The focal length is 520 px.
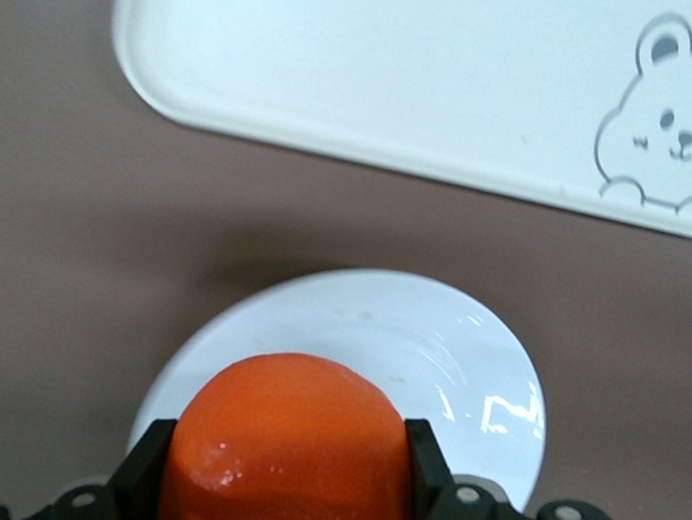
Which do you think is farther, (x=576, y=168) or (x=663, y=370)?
(x=663, y=370)

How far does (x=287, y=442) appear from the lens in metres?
0.126

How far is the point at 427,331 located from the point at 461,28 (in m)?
0.158

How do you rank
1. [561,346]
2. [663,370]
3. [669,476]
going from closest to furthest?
1. [561,346]
2. [663,370]
3. [669,476]

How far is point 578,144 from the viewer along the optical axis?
0.290 metres

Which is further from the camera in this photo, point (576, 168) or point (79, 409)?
point (576, 168)

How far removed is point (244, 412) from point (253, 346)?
13.1 cm

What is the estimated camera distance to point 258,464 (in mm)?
122

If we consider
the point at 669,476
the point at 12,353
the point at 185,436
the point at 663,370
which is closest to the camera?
the point at 185,436

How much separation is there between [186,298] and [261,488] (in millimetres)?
159

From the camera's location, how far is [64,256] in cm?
24.3

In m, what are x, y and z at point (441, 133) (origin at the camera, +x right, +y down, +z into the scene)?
(0.049, -0.065, 0.268)

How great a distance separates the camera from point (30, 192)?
231 mm

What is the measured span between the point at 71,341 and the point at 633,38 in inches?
13.16

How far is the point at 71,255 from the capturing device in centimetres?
24.4

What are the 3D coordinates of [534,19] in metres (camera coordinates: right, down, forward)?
(0.096, -0.122, 0.263)

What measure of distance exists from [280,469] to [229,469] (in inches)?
0.47

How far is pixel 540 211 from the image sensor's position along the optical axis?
0.298 m

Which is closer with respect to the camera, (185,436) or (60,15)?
(185,436)

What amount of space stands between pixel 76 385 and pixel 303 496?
19.1 centimetres

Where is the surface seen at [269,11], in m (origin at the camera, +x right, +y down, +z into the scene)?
(-0.035, -0.113, 0.231)

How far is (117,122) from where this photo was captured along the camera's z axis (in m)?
0.232

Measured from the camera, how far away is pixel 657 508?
1.278ft
